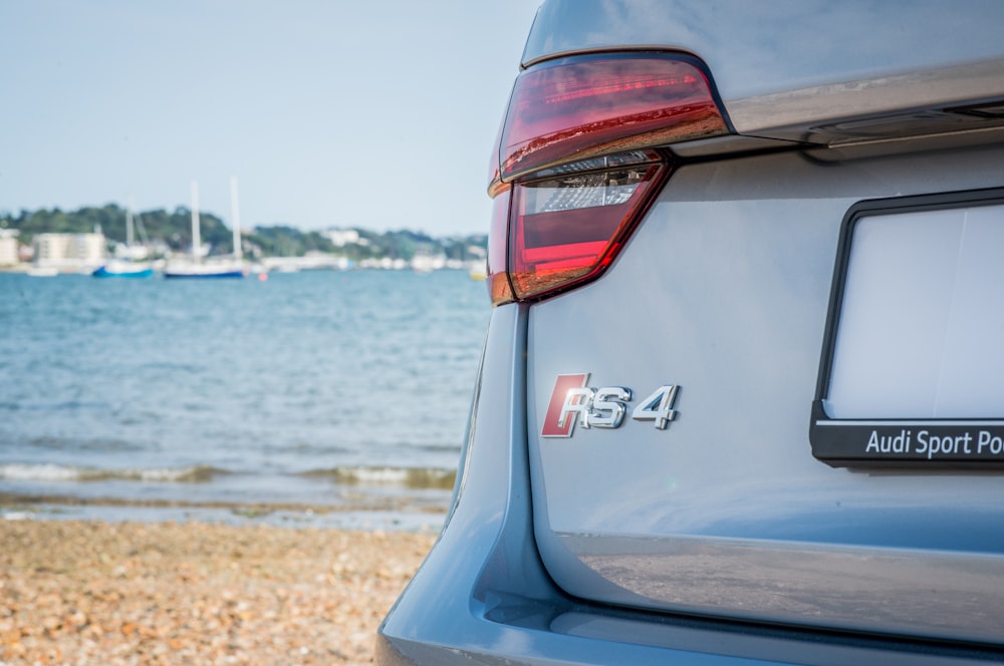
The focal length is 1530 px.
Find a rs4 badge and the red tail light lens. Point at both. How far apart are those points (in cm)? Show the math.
Rs4 badge: pixel (602, 406), depth: about 181.2 cm
Red tail light lens: pixel (586, 163), depth: about 181.3 cm
Difference in the image plane: about 28.9 cm
Depth difference = 181.3 - 181.2 = 0.1 cm
Straight-line distance = sqrt(difference in the image plane^2 + depth difference^2) = sqrt(28.9^2 + 0.1^2) = 28.9 cm
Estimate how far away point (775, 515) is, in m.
1.80
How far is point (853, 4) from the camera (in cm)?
179.5
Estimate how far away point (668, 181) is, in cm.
181.1
